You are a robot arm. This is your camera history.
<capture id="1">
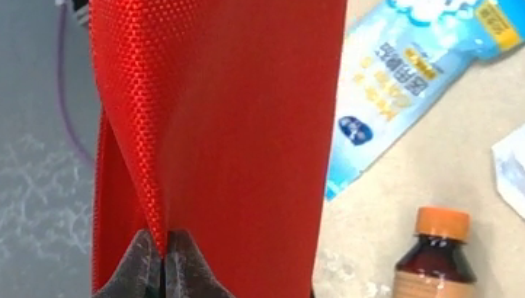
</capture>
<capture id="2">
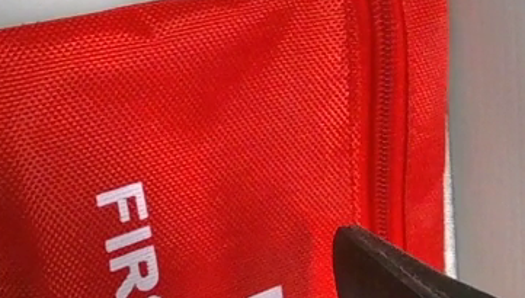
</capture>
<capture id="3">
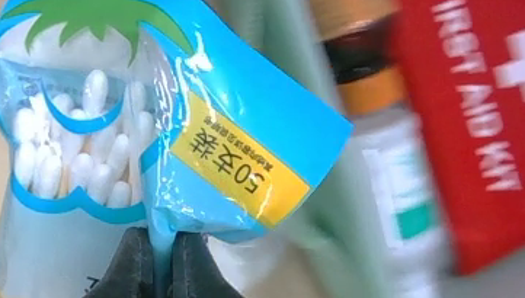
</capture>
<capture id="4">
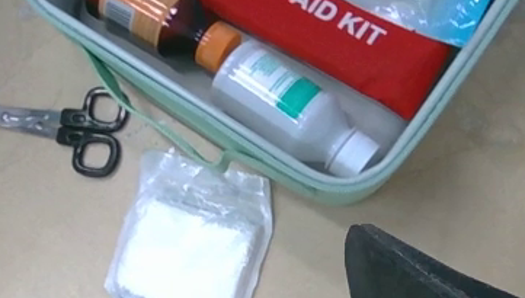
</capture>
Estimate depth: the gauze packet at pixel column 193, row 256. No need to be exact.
About 15 inches.
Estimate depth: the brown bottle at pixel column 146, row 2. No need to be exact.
About 15 inches.
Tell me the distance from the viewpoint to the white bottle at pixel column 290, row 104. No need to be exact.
About 14 inches.
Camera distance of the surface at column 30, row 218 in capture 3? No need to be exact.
About 6 inches.
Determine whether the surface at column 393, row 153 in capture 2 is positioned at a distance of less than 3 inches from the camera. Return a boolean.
False
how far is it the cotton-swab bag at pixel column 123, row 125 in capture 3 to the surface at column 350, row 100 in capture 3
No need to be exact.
About 7 inches.
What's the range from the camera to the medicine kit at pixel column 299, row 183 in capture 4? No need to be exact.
About 14 inches.
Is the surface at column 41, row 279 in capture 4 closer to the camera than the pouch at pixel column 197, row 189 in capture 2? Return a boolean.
False
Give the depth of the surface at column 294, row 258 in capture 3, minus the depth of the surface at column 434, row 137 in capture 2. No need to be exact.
7 inches.
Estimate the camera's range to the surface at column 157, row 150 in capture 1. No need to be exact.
About 5 inches.
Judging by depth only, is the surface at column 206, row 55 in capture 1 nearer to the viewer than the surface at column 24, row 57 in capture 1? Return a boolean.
True
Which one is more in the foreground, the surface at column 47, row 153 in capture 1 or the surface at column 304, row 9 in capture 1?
The surface at column 304, row 9 in capture 1.
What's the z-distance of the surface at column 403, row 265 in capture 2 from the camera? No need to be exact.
About 5 inches.
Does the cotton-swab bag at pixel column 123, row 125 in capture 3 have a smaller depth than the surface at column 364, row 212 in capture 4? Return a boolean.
True
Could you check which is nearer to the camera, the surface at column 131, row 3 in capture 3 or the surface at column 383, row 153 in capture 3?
The surface at column 131, row 3 in capture 3.
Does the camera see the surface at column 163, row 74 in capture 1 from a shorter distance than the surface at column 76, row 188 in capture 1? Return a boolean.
True
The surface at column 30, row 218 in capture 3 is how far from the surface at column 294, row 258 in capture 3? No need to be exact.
About 9 inches.
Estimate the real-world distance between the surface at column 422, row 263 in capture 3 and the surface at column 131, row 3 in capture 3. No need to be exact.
About 9 inches.
